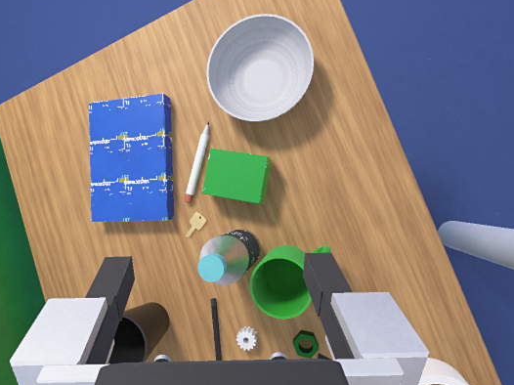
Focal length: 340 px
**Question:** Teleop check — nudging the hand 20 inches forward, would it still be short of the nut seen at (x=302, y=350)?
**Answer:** No

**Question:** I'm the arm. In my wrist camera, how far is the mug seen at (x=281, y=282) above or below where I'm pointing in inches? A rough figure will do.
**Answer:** Down 9 inches

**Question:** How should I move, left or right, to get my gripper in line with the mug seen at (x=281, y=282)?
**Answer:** Right

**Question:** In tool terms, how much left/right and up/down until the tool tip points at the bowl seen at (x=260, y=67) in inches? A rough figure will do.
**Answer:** Right 3 inches and up 2 inches

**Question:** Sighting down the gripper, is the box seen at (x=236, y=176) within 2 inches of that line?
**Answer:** No

